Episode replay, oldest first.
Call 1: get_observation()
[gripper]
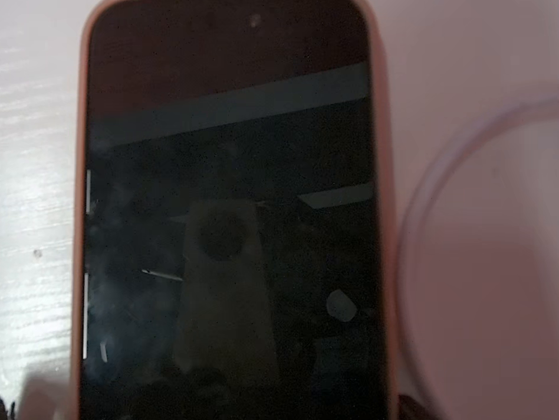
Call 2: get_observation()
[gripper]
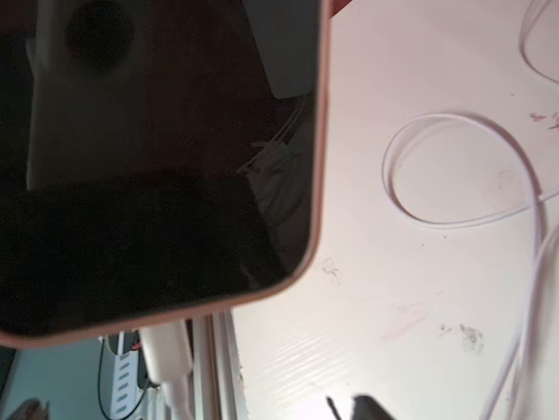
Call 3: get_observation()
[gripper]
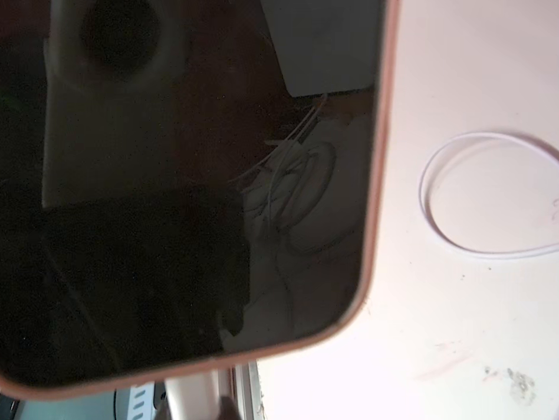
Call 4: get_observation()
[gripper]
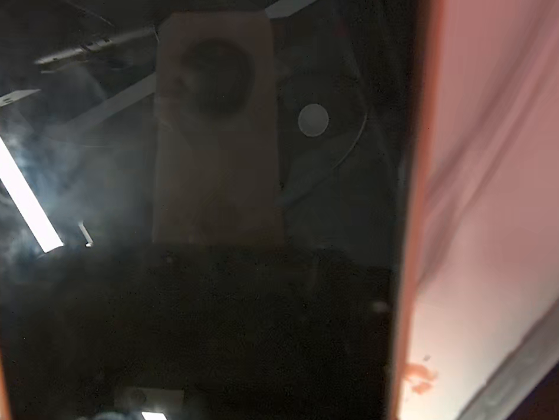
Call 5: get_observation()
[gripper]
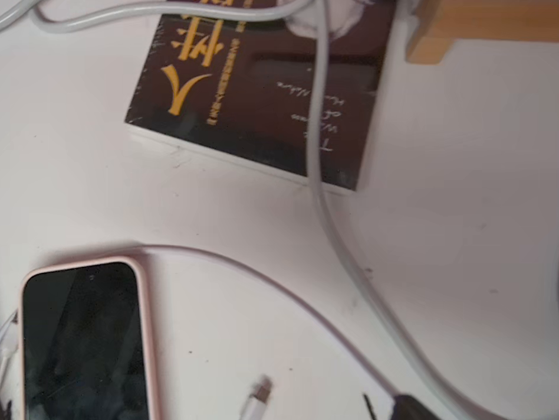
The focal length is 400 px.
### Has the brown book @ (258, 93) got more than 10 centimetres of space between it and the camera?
Yes

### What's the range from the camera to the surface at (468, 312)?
Roughly 25.1 centimetres from the viewpoint.

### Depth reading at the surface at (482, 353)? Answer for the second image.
Close to 26.5 centimetres.

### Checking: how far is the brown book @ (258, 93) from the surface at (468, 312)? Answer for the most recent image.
That's roughly 16.5 centimetres.

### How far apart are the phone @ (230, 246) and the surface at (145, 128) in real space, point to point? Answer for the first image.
Close to 3.3 centimetres.

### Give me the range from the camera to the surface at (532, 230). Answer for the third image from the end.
That's 29.2 centimetres.

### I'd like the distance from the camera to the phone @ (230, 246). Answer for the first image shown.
Somewhere near 9.2 centimetres.

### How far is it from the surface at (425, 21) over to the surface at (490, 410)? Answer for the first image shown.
They're about 9.1 centimetres apart.

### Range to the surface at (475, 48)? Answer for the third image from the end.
Roughly 40.1 centimetres.

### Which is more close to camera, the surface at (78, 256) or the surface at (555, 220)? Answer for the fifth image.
Going with the surface at (78, 256).

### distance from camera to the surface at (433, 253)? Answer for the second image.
That's 31.0 centimetres.

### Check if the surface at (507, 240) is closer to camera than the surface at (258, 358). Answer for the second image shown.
Yes

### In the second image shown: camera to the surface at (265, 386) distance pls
Its depth is about 32.7 centimetres.

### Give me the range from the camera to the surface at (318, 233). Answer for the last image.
I'd say 24.8 centimetres.

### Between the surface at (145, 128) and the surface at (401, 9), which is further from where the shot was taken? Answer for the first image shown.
I'd go with the surface at (401, 9).

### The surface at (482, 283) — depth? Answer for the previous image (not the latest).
Roughly 13.5 centimetres from the viewpoint.

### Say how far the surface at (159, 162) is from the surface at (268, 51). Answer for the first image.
3.6 centimetres or so.

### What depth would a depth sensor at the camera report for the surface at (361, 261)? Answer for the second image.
I'd say 33.6 centimetres.

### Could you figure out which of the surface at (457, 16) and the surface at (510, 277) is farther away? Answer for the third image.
Probably the surface at (457, 16).

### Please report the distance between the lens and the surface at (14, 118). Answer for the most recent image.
About 23.5 centimetres.

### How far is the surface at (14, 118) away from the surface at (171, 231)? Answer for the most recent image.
It comes to 13.2 centimetres.

